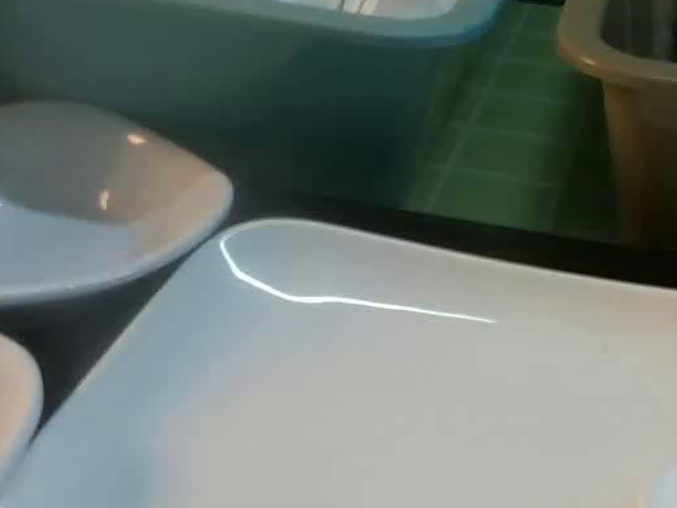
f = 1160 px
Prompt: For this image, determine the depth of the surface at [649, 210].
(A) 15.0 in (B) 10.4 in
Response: A

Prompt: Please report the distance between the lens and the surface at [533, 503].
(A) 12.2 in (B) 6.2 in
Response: A

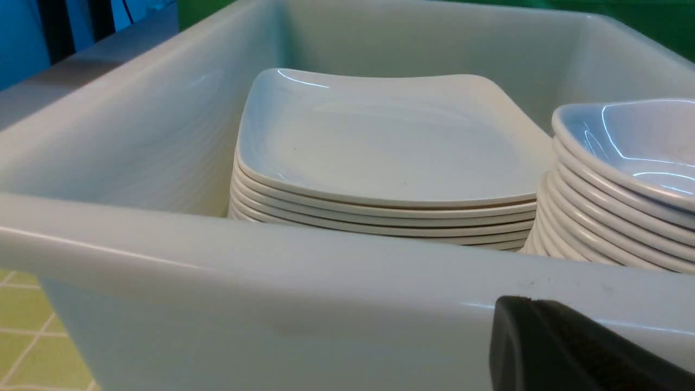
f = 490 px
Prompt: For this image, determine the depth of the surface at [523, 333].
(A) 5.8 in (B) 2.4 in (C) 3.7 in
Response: C

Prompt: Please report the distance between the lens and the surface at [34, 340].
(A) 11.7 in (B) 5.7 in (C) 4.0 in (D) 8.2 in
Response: A

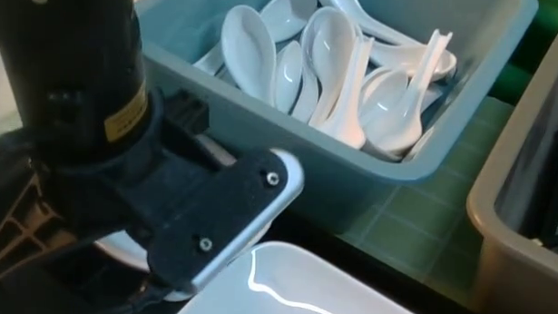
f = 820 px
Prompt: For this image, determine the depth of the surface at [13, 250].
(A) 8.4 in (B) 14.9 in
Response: B

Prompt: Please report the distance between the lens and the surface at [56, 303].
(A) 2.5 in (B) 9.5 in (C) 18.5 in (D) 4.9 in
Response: C

